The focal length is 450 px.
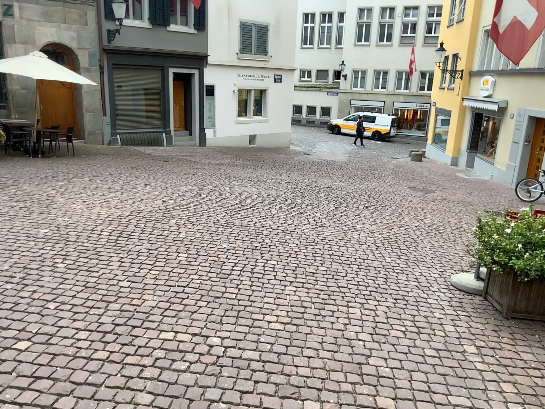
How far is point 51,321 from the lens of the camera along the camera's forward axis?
3.01 meters

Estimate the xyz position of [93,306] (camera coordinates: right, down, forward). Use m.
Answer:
(-1.26, 0.74, 3.29)

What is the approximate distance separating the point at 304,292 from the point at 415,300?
3.22 ft

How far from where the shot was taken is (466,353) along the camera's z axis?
10.2ft

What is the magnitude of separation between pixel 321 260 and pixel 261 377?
7.94 ft

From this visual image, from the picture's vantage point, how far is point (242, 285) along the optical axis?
3.97m

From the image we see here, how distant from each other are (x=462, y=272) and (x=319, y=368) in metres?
2.73

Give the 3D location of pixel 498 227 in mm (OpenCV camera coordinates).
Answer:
(2013, 203, 3973)

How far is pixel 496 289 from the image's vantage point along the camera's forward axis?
4.06m

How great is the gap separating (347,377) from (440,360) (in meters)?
0.73

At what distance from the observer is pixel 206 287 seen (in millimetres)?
3848

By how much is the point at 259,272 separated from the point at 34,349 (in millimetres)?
2120

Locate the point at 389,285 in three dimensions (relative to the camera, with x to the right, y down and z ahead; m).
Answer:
(1.16, 0.77, 4.32)

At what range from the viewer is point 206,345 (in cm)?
289

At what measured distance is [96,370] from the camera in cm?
251

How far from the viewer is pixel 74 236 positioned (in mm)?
4938

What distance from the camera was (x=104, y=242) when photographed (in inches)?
189
